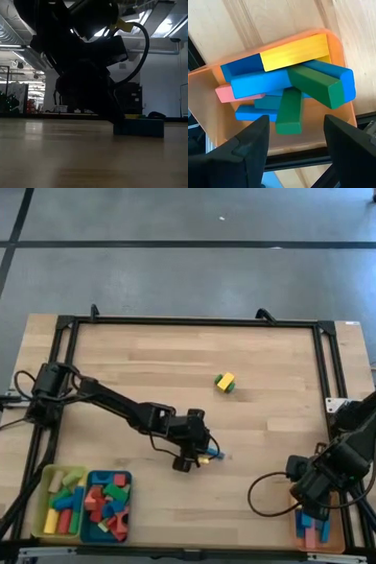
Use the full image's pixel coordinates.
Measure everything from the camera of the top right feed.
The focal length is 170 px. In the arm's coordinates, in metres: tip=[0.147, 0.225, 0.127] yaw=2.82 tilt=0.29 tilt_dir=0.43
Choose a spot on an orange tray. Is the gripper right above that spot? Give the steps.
Orange tray: at (195, 89)
Spot straight below the gripper: (307, 81)
Error right in the image ≈ -0.138 m
Error up in the image ≈ -0.032 m
Image right, in the arm's axes = (cos(yaw), sin(yaw)) = (cos(2.82), sin(2.82)) = (-0.949, 0.316)
Image up, in the arm's axes = (-sin(yaw), cos(yaw)) = (-0.316, -0.949)
Move = error right × image right + error up × image up = -0.138 × (-0.949, 0.316) + (-0.032) × (-0.316, -0.949) = (0.141, -0.013) m
Goal = tip + move = (0.147, 0.225) + (0.141, -0.013) = (0.288, 0.212) m
Distance to move = √(0.141² + (-0.013)²) = 0.142 m
Lined up (within 0.02 m)? 0.142 ≥ 0.02, so no
